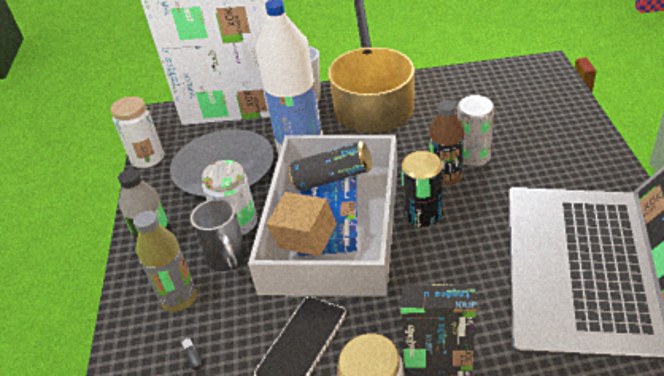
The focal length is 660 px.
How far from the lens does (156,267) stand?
98.7 cm

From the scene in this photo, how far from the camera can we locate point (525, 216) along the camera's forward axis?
1.095 m

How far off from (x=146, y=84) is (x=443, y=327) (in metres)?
2.157

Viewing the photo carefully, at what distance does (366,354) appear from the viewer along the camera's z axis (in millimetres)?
837

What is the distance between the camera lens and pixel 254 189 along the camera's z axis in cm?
123.8

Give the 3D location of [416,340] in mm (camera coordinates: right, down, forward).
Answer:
(110, 197, 856)

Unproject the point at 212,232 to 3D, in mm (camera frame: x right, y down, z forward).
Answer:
(-177, 66, 1042)

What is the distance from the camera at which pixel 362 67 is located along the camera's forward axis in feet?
4.606

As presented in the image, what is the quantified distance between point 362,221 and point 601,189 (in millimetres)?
433

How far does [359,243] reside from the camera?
3.636 feet

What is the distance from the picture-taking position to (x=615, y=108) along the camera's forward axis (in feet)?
7.612

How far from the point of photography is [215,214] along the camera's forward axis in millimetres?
1105

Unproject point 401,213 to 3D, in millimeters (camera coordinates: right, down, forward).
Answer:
(121, 45, 1151)

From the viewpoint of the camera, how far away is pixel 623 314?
929 mm
